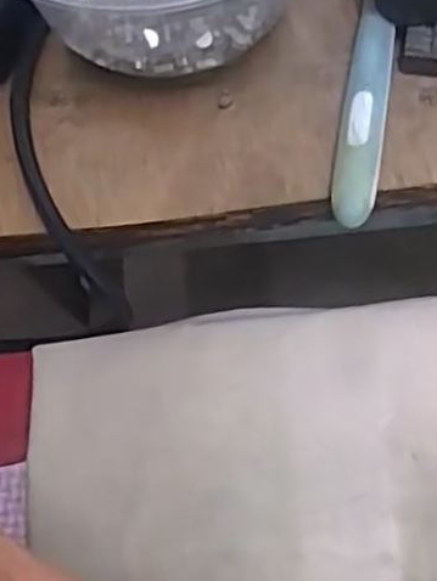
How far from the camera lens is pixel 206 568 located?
0.234 meters

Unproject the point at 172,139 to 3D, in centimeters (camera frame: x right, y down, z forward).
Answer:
(-1.5, -5.0, 26.6)

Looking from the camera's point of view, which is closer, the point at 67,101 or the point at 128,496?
the point at 128,496

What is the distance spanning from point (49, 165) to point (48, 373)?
68mm

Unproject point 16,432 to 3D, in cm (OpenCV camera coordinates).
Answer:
(-6.3, 4.5, 26.5)

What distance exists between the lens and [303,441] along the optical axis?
24.6 cm

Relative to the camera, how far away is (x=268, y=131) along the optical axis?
0.863 feet

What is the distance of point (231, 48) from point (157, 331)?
9.7cm

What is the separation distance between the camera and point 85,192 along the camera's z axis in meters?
0.261

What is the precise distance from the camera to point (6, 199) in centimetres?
26.5

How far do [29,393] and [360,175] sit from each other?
5.06 inches

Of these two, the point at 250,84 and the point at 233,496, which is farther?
the point at 250,84

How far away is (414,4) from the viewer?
10.04 inches

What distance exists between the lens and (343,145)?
247 mm

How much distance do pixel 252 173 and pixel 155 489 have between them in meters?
0.103

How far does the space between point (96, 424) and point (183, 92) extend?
0.370 feet

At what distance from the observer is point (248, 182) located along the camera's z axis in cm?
25.7

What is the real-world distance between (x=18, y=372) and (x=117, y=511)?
0.198 ft

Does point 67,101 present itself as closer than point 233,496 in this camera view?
No

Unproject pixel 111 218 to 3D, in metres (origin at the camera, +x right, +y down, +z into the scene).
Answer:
(-0.033, -0.023, 0.255)

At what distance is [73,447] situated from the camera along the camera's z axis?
0.847 ft
